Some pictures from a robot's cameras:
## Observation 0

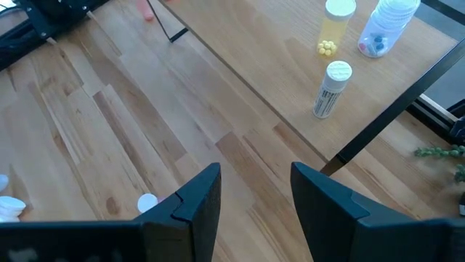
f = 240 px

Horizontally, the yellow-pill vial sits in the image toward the right.
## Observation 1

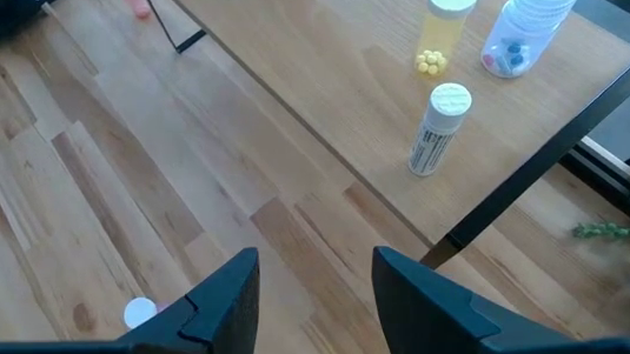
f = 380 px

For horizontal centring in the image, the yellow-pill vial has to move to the left.
